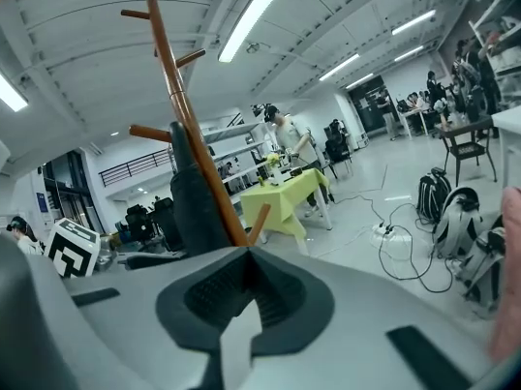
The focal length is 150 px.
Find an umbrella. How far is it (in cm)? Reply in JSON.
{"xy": [193, 200], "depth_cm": 17.9}
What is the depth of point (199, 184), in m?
0.187
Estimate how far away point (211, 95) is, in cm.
290.3
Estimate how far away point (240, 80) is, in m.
2.798
